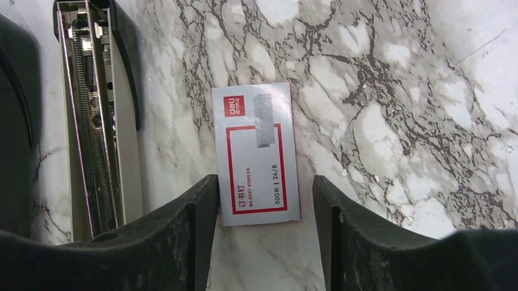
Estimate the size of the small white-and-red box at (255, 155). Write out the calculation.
Physical size ≈ 7.2 cm
Opposite edges: (250, 85), (261, 223)
Apparent size = √((261 - 250)² + (223 - 85)²) = 138 px
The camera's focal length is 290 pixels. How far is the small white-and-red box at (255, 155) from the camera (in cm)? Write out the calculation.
Depth = focal length · physical size / apparent size = 290 · 7.2 / 138 = 15.1 cm
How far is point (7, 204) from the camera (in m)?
0.133
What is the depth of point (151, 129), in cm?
15.4
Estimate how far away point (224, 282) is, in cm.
15.4
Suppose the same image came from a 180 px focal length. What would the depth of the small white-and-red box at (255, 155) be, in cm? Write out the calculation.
Depth = focal length · physical size / apparent size = 180 · 7.2 / 138 = 9.4 cm
